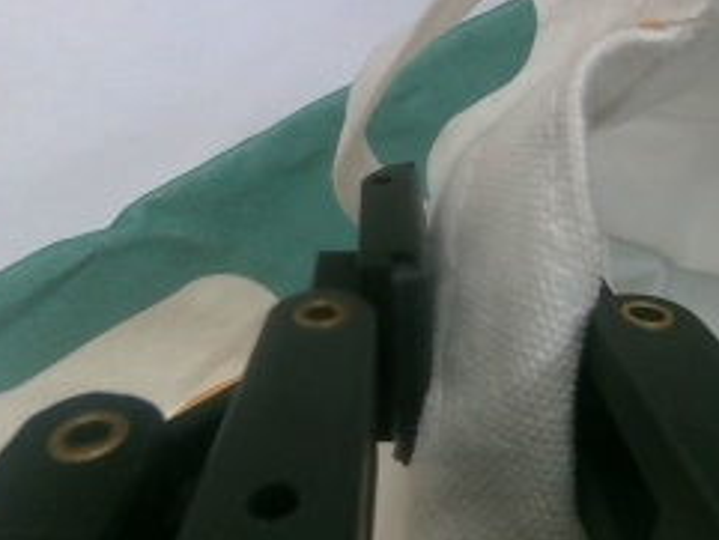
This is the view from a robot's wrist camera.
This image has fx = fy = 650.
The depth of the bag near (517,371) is 0.084m.
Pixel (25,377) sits 0.194m from the camera.
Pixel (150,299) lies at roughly 0.206m from the camera.
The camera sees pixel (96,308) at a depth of 0.203m.
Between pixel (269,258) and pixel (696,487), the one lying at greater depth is pixel (269,258).
